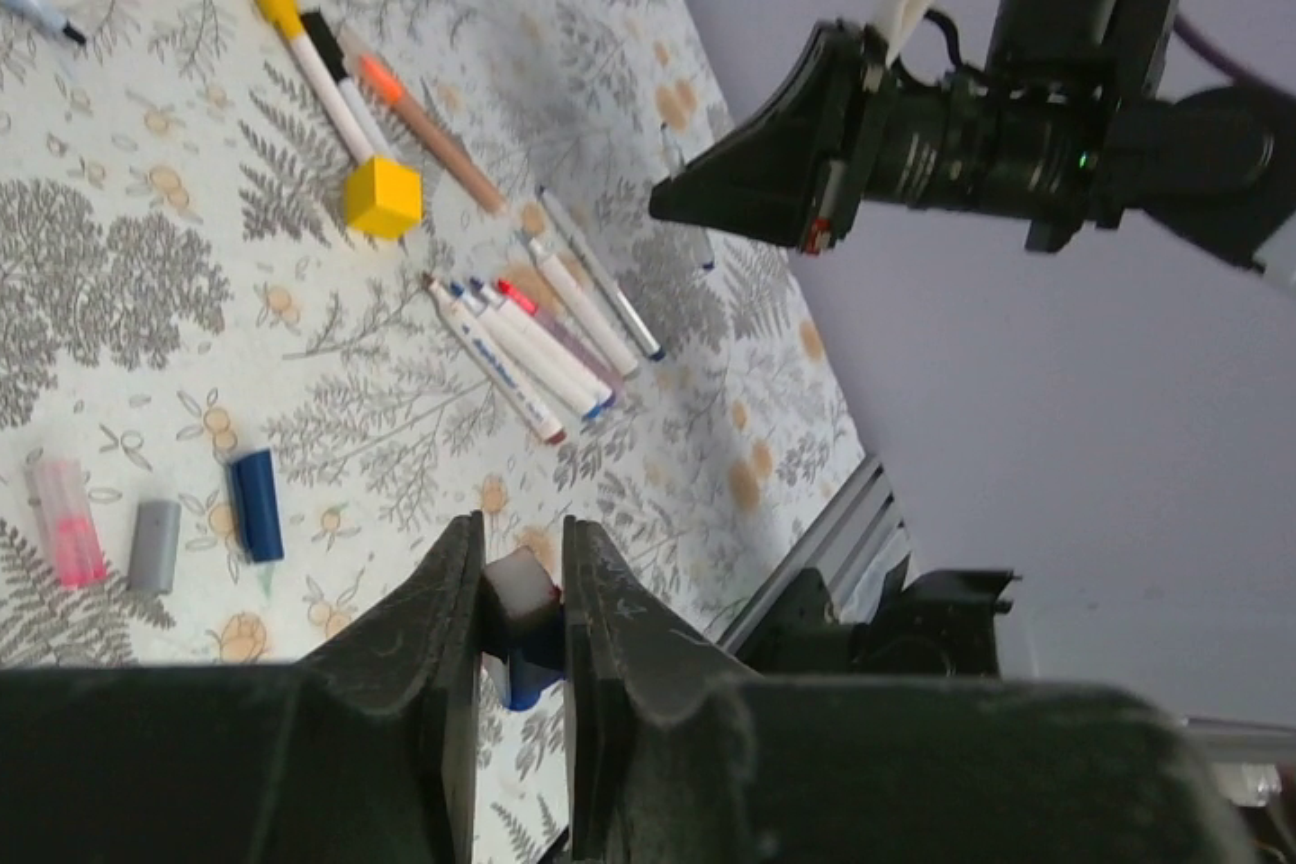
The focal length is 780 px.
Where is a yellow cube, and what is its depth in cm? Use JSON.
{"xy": [380, 184], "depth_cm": 34.1}
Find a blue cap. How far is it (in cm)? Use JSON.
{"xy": [252, 477], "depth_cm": 28.3}
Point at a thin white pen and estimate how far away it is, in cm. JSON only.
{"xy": [555, 207], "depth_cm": 46.5}
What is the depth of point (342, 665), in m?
0.077
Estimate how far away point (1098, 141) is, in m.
0.341
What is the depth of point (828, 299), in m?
0.727
